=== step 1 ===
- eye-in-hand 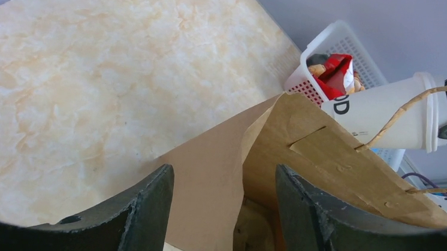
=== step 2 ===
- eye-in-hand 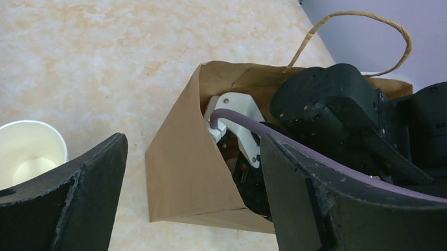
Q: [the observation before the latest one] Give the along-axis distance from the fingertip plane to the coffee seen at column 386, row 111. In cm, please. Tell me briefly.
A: That'd be 12.4 cm.
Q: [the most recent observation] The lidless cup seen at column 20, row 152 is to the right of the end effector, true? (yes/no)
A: No.
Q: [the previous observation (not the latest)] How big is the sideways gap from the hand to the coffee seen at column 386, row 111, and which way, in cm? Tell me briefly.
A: Approximately 17.8 cm to the right.
